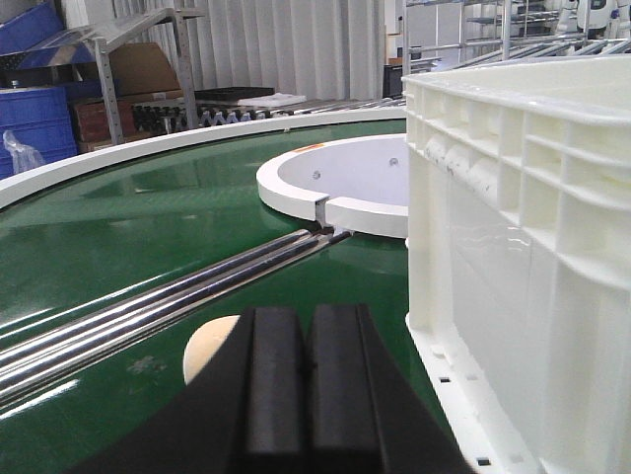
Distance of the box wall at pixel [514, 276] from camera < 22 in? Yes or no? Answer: yes
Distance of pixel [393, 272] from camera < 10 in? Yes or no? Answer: no
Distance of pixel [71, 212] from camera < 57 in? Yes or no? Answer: yes
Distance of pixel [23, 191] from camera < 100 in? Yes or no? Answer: yes
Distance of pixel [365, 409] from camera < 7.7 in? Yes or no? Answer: yes
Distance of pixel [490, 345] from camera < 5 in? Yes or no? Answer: no
